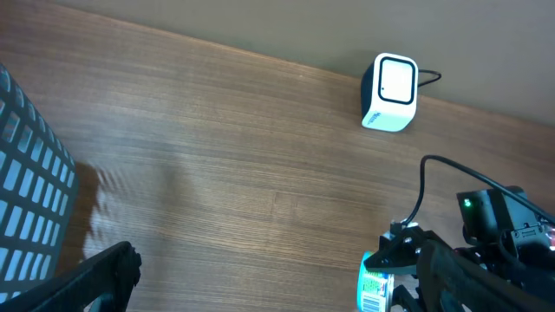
Aiming the end effector at the can requires, in the camera image, a move down.
The side offset from the fingertips to the can works out to 10.9 centimeters right.
Looking down the gripper's axis, the fingertips are behind the can by 15.4 centimeters.
